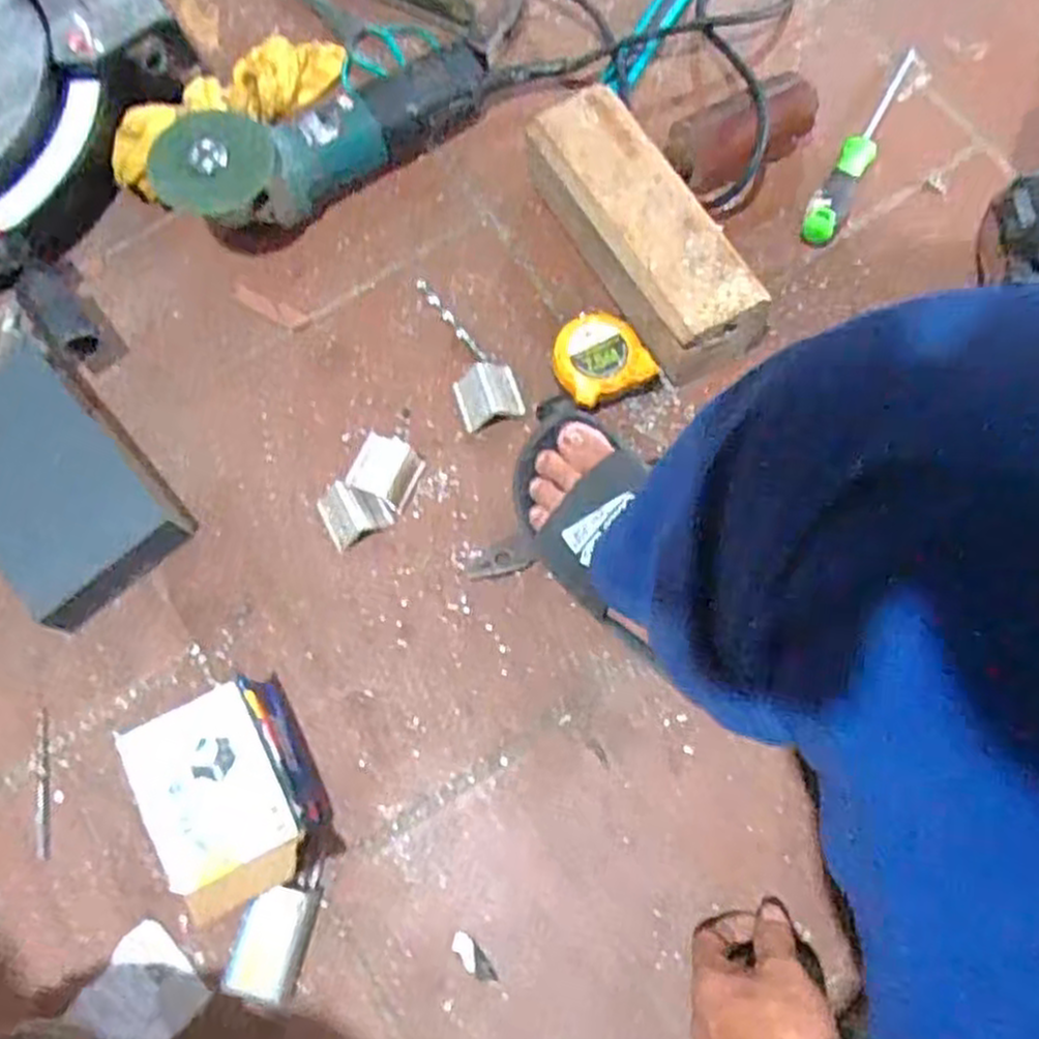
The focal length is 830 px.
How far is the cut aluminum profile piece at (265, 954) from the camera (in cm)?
58.2
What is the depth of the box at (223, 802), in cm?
59.1
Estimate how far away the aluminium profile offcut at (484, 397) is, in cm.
68.7
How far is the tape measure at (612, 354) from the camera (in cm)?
68.1
